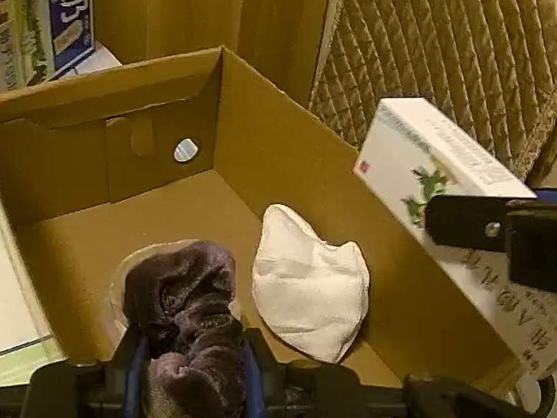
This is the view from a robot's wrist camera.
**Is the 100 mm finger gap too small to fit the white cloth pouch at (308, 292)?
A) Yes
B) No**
B

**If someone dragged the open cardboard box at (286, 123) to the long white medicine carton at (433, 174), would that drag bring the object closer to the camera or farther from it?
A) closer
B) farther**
A

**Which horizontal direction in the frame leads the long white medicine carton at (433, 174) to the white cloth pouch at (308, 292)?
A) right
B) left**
B

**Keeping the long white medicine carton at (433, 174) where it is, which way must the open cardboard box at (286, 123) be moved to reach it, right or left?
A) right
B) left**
A

